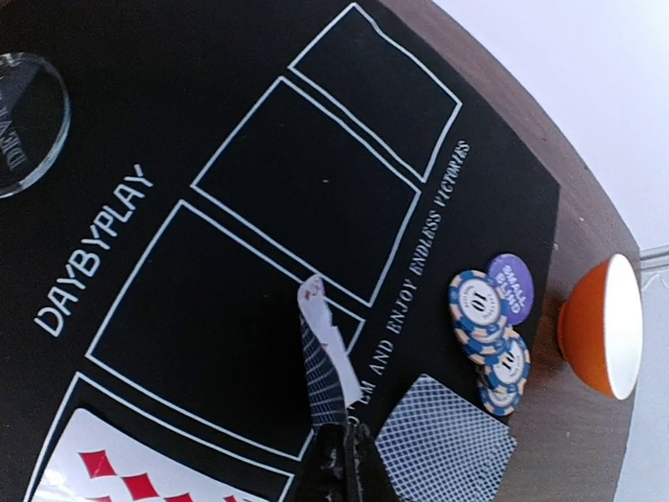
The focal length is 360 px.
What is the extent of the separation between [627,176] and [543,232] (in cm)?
26.0

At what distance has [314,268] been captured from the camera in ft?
0.499

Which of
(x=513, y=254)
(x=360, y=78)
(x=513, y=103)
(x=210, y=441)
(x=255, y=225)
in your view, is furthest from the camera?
(x=513, y=103)

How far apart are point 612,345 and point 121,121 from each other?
382 millimetres

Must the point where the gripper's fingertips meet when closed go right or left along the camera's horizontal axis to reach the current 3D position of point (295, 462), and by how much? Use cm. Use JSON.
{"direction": "left", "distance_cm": 2.0}

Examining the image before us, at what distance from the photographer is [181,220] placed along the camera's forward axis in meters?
0.128

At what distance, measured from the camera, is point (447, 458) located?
16.4cm

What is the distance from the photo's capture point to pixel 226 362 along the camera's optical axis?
0.414ft

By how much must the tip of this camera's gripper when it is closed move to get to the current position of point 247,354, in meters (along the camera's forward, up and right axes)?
(0.039, 0.014, -0.037)

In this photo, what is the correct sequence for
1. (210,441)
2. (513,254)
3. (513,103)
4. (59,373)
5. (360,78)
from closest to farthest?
1. (59,373)
2. (210,441)
3. (360,78)
4. (513,254)
5. (513,103)

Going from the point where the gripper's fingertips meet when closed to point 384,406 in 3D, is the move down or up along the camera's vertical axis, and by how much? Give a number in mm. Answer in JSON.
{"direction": "down", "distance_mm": 20}

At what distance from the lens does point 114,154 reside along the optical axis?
117 millimetres

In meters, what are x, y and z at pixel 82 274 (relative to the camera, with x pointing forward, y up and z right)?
(0.105, -0.009, -0.094)

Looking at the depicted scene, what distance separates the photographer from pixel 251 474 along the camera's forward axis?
119 millimetres

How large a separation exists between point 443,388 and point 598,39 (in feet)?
1.100

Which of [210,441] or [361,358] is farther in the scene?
[361,358]

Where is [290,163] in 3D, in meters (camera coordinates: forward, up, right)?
(0.154, 0.038, -0.022)

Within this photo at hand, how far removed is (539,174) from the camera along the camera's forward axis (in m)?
0.255

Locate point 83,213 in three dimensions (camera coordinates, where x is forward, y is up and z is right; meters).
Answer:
(0.108, 0.013, -0.096)

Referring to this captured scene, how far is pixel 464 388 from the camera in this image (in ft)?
0.598

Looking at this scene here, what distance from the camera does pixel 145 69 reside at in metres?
0.125

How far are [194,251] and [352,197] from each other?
0.077m

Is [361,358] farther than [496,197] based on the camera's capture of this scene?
No

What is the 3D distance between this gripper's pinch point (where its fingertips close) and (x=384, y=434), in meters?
0.070

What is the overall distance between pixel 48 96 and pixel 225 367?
130mm

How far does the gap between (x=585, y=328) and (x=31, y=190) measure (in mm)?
323
